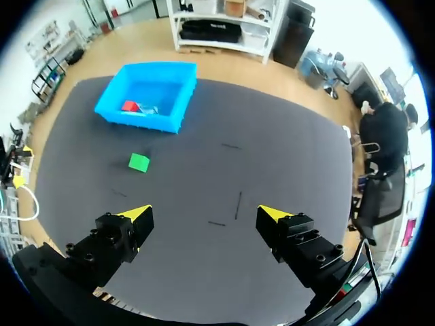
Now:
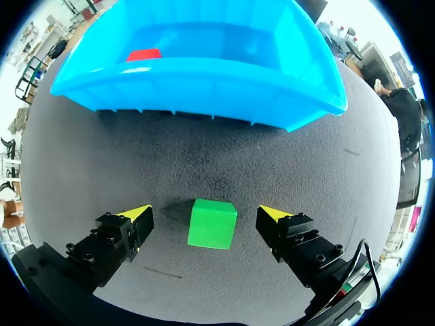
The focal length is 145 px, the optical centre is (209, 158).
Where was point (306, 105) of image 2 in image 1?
[165, 122]
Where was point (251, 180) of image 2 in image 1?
[158, 152]
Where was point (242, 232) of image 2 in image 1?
[153, 173]
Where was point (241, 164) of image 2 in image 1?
[156, 146]
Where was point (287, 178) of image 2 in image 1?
[174, 153]
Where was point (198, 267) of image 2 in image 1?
[134, 189]
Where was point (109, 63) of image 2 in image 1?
[118, 101]
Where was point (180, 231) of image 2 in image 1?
[131, 170]
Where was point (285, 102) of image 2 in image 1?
[160, 122]
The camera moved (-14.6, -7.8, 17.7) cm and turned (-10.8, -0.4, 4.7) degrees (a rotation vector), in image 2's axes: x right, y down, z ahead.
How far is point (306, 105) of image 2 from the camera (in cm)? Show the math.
In image 1: (165, 122)
Lens distortion: too large to triangulate
Estimated depth ≈ 6.7 cm
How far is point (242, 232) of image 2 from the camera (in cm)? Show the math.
In image 1: (153, 173)
Lens distortion: too large to triangulate
Estimated depth ≈ 11.3 cm
